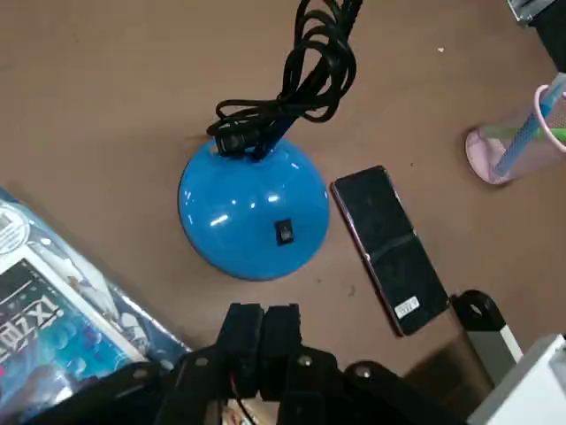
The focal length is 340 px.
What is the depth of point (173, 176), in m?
0.29
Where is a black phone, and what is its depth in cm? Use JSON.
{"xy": [403, 274], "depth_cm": 34.6}
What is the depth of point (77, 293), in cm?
23.0
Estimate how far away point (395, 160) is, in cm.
39.6
